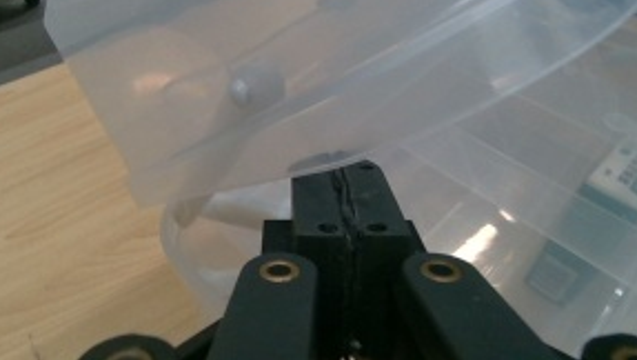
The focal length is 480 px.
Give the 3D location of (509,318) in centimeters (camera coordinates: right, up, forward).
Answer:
(2.4, -1.8, 6.5)

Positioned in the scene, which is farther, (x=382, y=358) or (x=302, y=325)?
(x=382, y=358)

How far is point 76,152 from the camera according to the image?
1.225 feet

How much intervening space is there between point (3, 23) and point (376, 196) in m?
1.97

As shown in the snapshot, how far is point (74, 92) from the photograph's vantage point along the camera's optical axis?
16.72 inches

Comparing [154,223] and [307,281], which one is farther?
[154,223]

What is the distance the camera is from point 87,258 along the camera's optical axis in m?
0.31

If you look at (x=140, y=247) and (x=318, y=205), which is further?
(x=140, y=247)

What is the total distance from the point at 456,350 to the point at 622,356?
0.02m

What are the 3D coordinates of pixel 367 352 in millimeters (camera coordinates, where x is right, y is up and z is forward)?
(8, -29, 84)

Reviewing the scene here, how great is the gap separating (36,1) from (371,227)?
6.783ft

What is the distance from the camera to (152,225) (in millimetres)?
330

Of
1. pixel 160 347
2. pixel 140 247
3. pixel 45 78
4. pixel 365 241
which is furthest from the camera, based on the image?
pixel 45 78

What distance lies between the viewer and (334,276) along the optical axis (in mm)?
83

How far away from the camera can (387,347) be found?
84 mm

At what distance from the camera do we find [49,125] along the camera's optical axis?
1.289 feet

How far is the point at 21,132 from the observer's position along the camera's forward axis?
0.39 m

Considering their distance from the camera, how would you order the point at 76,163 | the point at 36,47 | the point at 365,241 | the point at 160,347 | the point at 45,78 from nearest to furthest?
the point at 160,347 < the point at 365,241 < the point at 76,163 < the point at 45,78 < the point at 36,47

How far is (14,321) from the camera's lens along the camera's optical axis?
278mm

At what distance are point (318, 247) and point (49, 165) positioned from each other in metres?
0.35

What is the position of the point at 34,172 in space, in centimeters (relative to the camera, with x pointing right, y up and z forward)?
(-22.1, 0.6, 35.8)

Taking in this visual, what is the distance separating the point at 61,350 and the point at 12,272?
2.76 inches

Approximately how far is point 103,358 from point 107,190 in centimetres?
32.1
